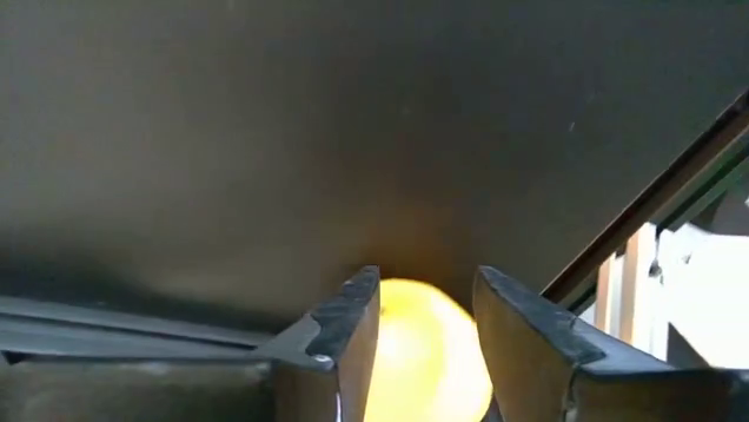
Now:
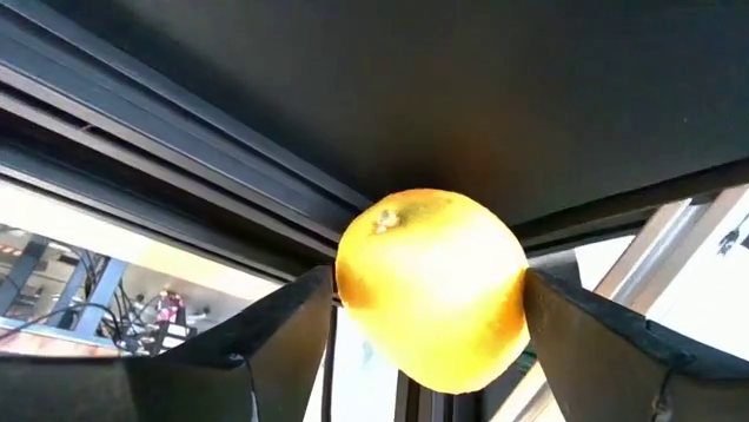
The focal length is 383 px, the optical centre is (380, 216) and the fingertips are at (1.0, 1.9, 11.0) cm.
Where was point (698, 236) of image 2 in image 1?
[632, 272]
